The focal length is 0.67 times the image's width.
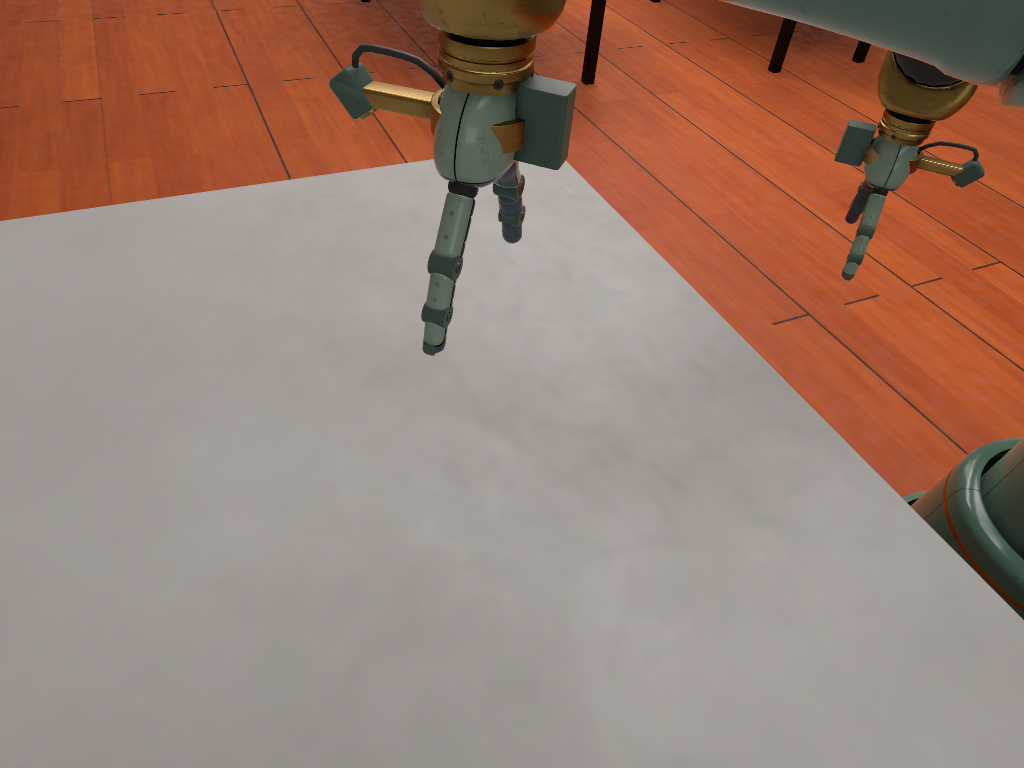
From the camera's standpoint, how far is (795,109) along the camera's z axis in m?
2.93

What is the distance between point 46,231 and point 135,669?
0.46 m

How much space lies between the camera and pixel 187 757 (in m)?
0.34

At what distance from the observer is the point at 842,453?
1.670 feet

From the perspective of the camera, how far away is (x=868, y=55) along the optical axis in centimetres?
348.0

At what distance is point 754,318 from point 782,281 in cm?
22.0

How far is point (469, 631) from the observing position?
393 mm

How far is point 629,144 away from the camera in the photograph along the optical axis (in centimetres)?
259.3

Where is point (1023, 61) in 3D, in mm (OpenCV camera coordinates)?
(131, -83, 180)

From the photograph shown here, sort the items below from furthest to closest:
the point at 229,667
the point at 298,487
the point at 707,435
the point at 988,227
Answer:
the point at 988,227, the point at 707,435, the point at 298,487, the point at 229,667

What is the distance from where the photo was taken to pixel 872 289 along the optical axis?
2.03m

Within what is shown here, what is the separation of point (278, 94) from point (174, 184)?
0.73 m

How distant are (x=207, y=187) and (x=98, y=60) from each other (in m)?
1.17

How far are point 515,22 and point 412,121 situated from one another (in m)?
2.54

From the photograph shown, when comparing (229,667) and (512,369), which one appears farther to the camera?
(512,369)

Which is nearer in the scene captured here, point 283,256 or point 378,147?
point 283,256

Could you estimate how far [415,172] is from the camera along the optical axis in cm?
75.9

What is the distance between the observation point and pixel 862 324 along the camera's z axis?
1.91m

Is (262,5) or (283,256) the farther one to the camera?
(262,5)

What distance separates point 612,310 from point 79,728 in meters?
0.46

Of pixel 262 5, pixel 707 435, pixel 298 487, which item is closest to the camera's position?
pixel 298 487

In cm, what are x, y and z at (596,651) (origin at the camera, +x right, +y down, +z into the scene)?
(4.7, 14.9, 39.0)

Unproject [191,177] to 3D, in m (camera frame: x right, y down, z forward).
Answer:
(-1.014, -0.653, 2.214)
